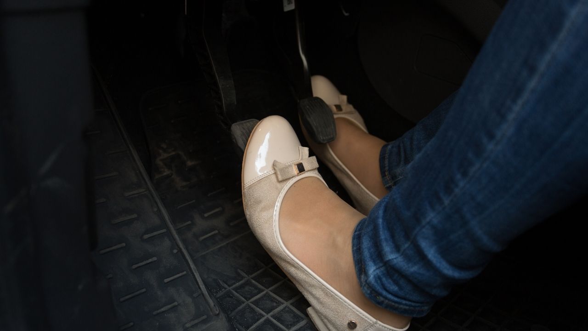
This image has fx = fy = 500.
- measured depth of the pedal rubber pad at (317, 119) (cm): 52.2
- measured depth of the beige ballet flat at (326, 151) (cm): 53.9
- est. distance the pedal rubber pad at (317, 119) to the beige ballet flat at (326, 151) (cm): 3.8
